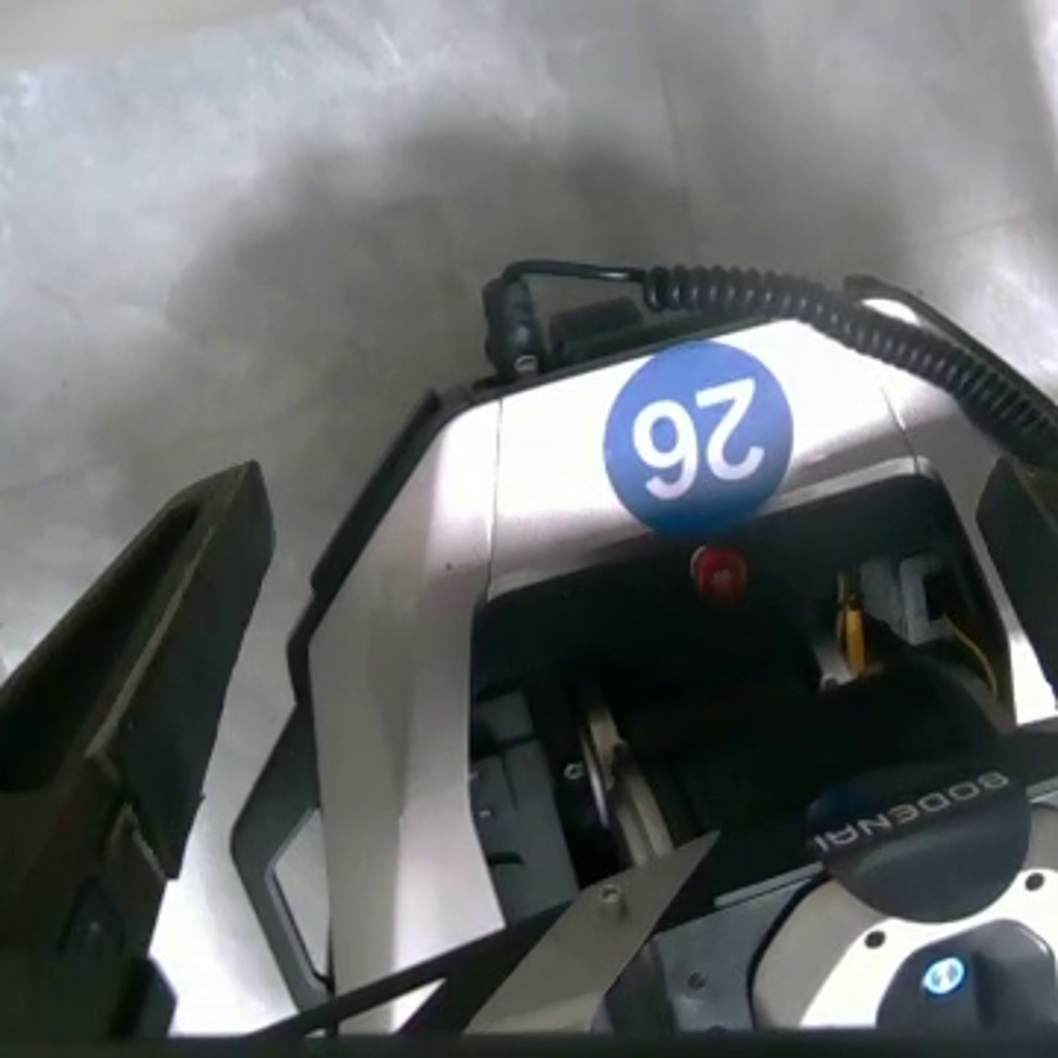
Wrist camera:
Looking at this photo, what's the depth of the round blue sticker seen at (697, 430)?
48.3 cm
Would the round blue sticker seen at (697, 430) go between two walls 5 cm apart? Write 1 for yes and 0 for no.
0
